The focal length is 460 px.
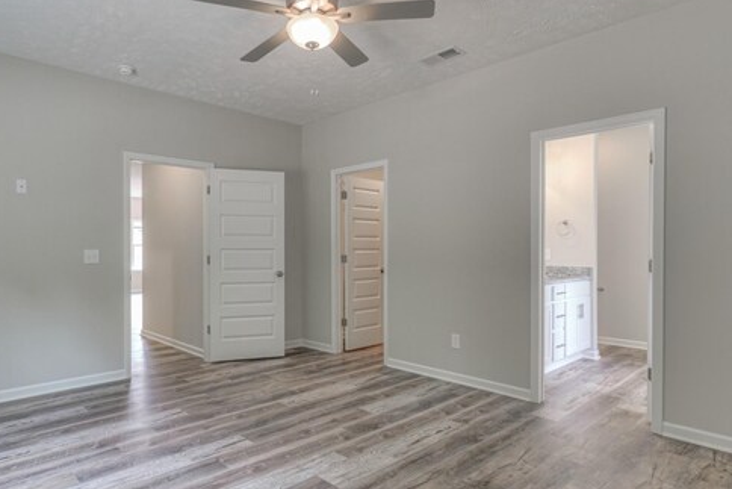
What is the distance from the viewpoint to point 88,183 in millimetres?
3849

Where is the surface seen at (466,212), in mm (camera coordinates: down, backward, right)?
(-275, -4164, 869)

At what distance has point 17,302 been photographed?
3.42 meters

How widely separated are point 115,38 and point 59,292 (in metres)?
2.11

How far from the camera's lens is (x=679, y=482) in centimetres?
254

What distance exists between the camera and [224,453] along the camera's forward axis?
104 inches

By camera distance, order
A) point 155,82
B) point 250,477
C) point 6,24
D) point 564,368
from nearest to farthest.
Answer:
point 250,477 → point 6,24 → point 155,82 → point 564,368

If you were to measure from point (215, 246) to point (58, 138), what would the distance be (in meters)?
1.75

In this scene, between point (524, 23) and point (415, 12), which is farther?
point (524, 23)

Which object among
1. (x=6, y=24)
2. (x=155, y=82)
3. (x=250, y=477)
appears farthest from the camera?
(x=155, y=82)

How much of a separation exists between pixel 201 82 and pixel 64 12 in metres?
1.35

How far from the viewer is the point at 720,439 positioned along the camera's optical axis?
2.96 m

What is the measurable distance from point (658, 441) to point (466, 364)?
1.46 metres

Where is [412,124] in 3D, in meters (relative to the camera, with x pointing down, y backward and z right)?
(-1.16, -4.56, 0.43)

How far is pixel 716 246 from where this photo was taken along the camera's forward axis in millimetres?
2996

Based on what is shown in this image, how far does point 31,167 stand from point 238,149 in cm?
205

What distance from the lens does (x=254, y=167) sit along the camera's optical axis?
17.1ft

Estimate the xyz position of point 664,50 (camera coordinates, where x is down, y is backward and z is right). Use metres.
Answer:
(-1.24, -3.19, 1.90)

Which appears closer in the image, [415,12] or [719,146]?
[415,12]

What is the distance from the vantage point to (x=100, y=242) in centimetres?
391

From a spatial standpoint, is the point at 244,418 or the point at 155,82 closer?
the point at 244,418

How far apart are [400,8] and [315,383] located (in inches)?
121

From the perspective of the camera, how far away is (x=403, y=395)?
3.82 m
